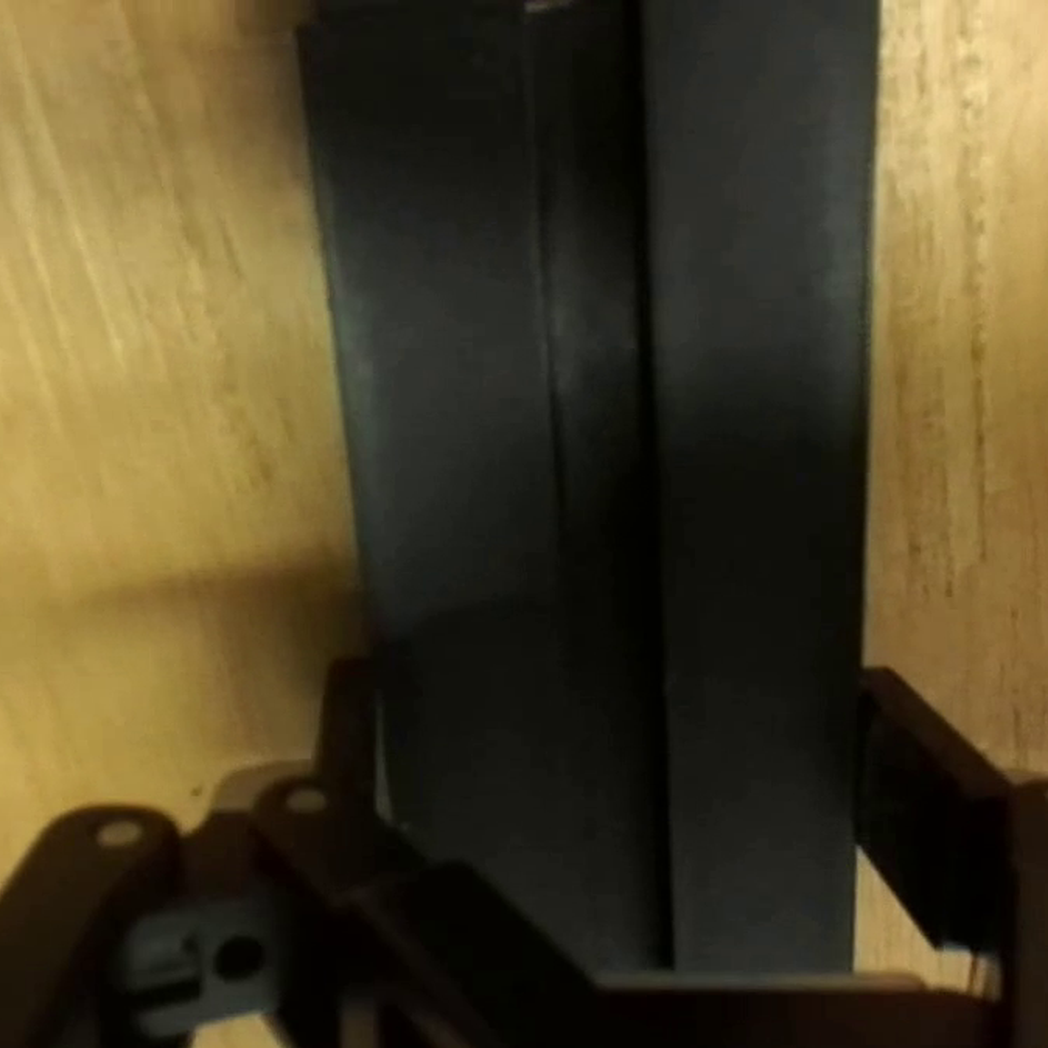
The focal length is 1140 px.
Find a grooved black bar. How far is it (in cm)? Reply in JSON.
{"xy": [761, 64], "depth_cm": 12.5}
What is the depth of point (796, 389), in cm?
13.8
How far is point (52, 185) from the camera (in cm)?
14.3
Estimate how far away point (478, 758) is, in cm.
15.6
